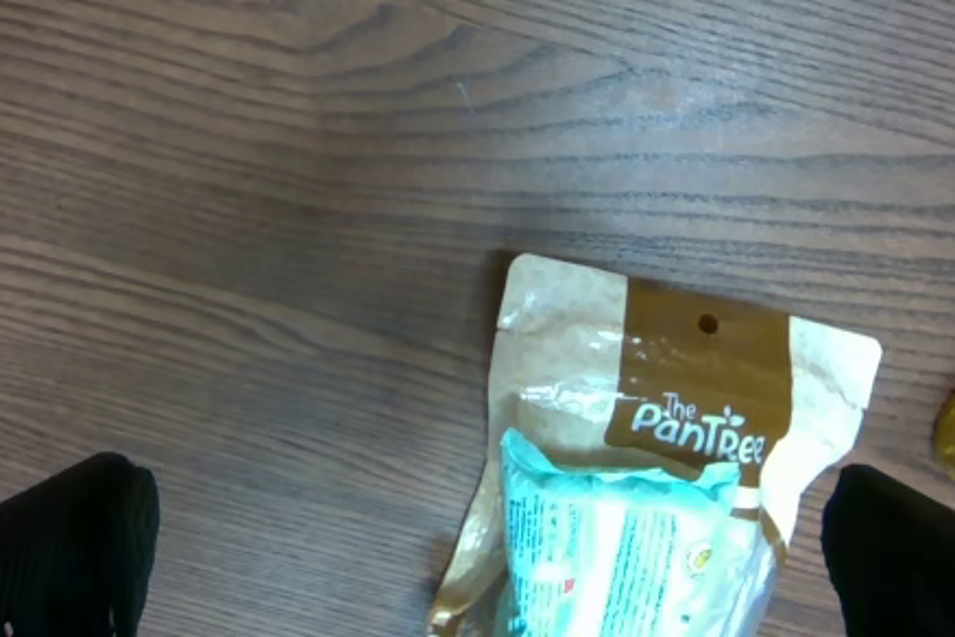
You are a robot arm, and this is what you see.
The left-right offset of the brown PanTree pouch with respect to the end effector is 2.3 inches to the right.
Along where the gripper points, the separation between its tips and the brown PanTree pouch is 5.1 inches.
